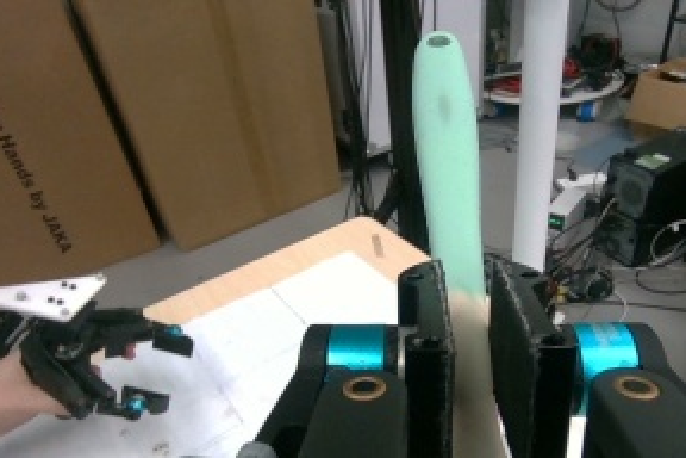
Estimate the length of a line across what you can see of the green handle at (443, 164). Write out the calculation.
Actual size ≈ 1.7 cm
Edge pixels: (418, 167), (478, 162)
Size in the image = √((478 - 418)² + (167 - 162)²) = 60 px
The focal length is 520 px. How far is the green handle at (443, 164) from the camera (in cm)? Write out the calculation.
Distance from the camera = focal length × actual size / size in the image = 520 × 1.7 / 60 = 14.7 cm
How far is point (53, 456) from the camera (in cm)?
52.2
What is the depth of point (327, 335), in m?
0.08
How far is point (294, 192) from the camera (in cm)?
219.3
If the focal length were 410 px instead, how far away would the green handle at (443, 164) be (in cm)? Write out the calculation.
Distance from the camera = focal length × actual size / size in the image = 410 × 1.7 / 60 = 11.6 cm
